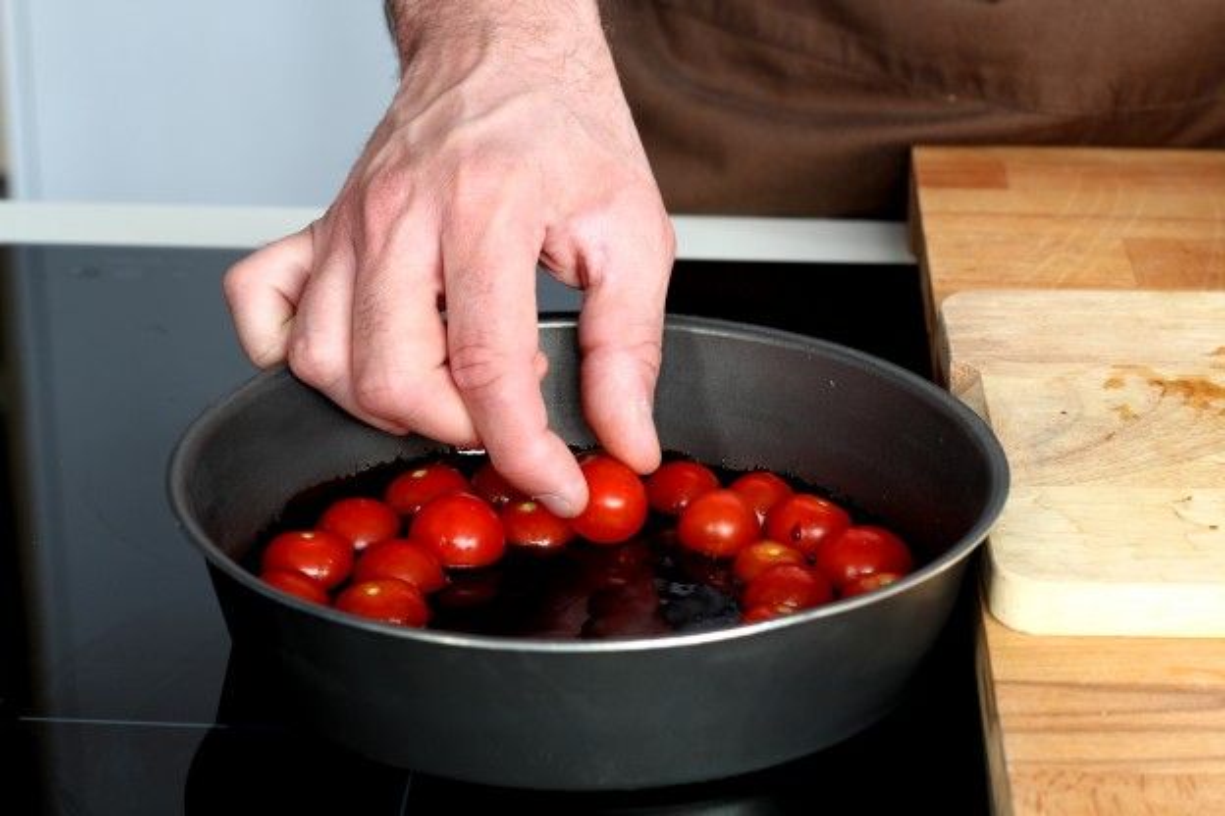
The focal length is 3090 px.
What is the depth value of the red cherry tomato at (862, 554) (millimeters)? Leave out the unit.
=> 895
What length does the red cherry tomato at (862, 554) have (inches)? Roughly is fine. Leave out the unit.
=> 1
